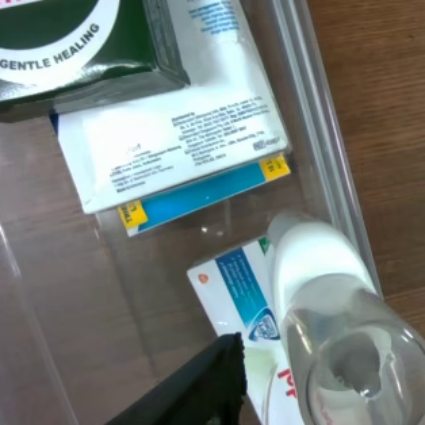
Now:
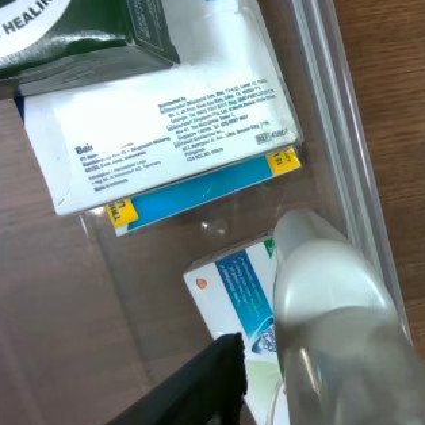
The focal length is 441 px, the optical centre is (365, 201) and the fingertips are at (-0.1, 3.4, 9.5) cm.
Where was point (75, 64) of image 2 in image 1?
[108, 86]
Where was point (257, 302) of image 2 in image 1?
[253, 294]
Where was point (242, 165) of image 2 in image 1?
[240, 171]
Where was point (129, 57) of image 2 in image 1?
[151, 80]
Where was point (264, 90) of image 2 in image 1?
[259, 105]
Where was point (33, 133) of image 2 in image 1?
[64, 145]
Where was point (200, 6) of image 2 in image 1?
[206, 38]
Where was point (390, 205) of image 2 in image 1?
[369, 207]
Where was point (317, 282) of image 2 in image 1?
[307, 254]
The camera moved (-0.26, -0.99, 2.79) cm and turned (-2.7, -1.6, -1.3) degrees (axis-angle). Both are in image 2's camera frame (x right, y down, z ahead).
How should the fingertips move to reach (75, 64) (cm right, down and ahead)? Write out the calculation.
Same point in image 1: (108, 86)
Lens distortion: small
Corrected for the turn = (108, 86) rotated by (2.7, 1.6, 1.3) degrees = (124, 60)
Shift in x = 124 - 75 = 49 px
Pixels from centre = 124 - 365 = -241 px
Depth = (focal length × move right - pixels from centre × move ahead) / shift = (441 × (-0.26) - (-241) × 2.79) / 49 = (-114.66 - (-672.39)) / 49 = 557.73 / 49 = 11.4 cm
Right of the camera = (x - centre x) × depth / focal length = (75 - 365) × 11.4 / 441 = -7.5 cm
Down from the camera = (y - centre y) × depth / focal length = (64 - 201) × 11.4 / 441 = -3.5 cm
Offset = (right, down, depth) - fingertips = (-7.5, -3.5, 11.4) - (-0.1, 3.4, 9.5) = (-7.4, -6.9, 1.9) cm
Between the fingers? no
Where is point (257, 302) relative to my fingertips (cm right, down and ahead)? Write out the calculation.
Same point in image 1: (253, 294)
Lens distortion: small
Corrected for the turn = (253, 294) rotated by (2.7, 1.6, 1.3) degrees = (265, 270)
Shift in y = 270 - 302 = -32 px
Pixels from centre = 270 - 201 = 69 px
Depth = (focal length × move down - pixels from centre × move ahead) / shift = (441 × (-0.99) - 69 × 2.79) / (-32) = (-436.59 - 192.51) / (-32) = -629.1 / (-32) = 19.7 cm
Right of the camera = (x - centre x) × depth / focal length = (257 - 365) × 19.7 / 441 = -4.8 cm
Down from the camera = (y - centre y) × depth / focal length = (302 - 201) × 19.7 / 441 = 4.5 cm
Offset = (right, down, depth) - fingertips = (-4.8, 4.5, 19.7) - (-0.1, 3.4, 9.5) = (-4.7, 1.1, 10.2) cm
Between the fingers? no
